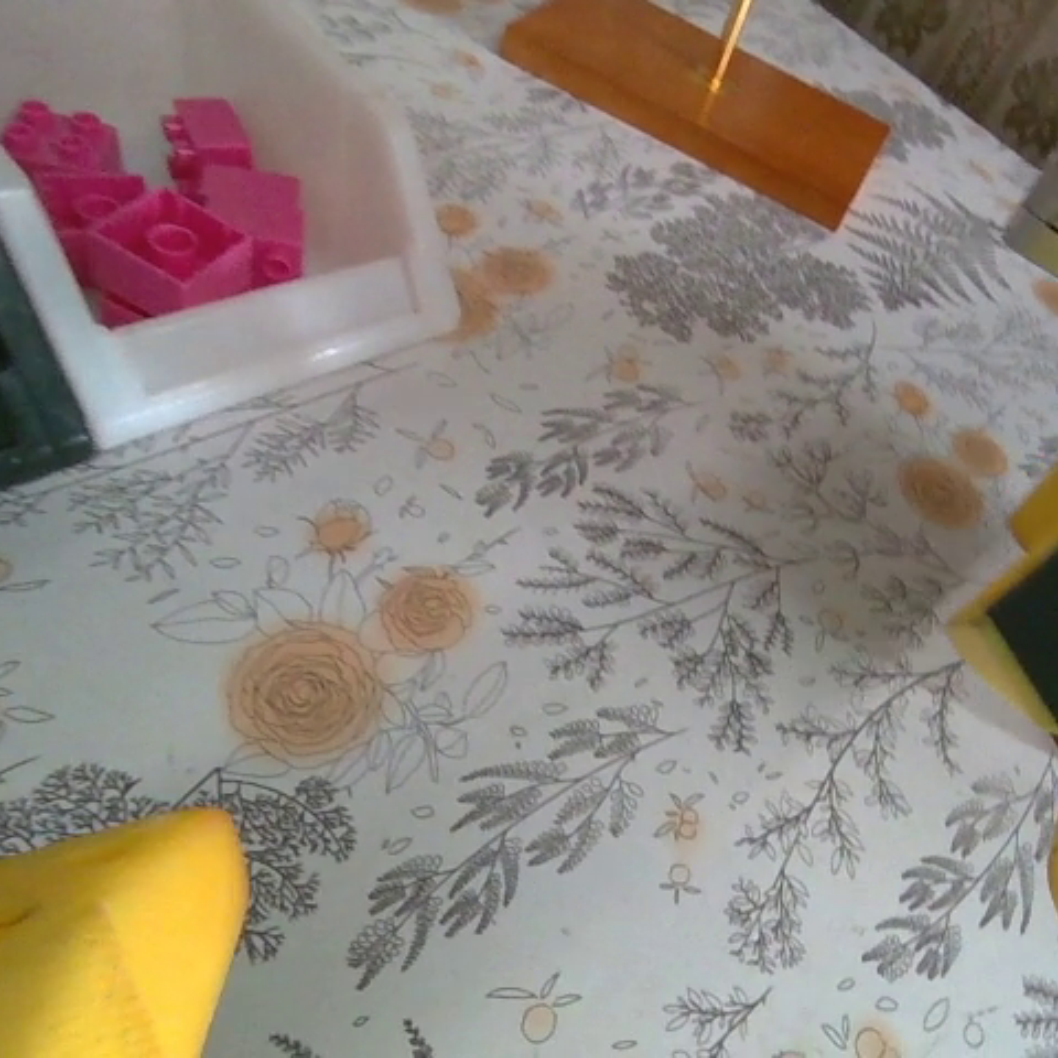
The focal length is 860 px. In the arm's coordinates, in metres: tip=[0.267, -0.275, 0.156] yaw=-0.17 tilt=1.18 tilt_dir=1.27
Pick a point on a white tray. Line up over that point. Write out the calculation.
White tray: pixel (373, 292)
Spot straight below the gripper: below the image
Error right in the image: about -0.061 m
Error up in the image: about 0.203 m
Image right, in the arm's axes = (cos(yaw), sin(yaw)) = (cos(-0.17), sin(-0.17)) = (0.986, -0.169)
Image up, in the arm's axes = (-sin(yaw), cos(yaw)) = (0.169, 0.986)
Move = error right * image right + error up * image up = -0.061 * (0.986, -0.169) + 0.203 * (0.169, 0.986) = (-0.026, 0.210) m
New position = tip + move = (0.267, -0.275) + (-0.026, 0.210) = (0.241, -0.065) m
Distance to move = sqrt((-0.026)^2 + 0.210^2) = 0.212 m
Lined up to begin with (within 0.02 m)? 0.212 >= 0.02, so no
